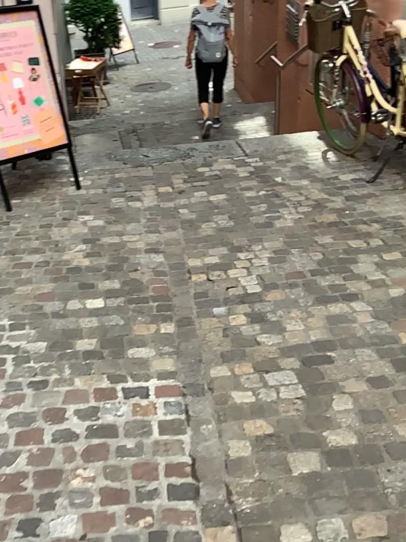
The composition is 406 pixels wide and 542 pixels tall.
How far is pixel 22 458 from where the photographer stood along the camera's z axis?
2.59 metres

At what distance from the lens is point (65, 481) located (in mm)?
2485

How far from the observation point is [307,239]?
13.9 ft

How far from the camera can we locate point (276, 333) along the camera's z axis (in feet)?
10.9

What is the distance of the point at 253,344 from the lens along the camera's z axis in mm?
3242

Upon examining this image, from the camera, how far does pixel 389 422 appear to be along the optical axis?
2694 mm

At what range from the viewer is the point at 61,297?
12.1ft

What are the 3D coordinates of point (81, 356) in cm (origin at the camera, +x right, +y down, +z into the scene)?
(-47, 33, 319)

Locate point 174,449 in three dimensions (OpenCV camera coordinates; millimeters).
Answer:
(-90, 565, 2635)

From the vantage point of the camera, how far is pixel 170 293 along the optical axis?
3701 mm

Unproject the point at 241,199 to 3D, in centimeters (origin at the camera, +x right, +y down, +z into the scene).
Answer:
(22, -42, 489)

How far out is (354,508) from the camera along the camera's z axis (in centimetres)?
232
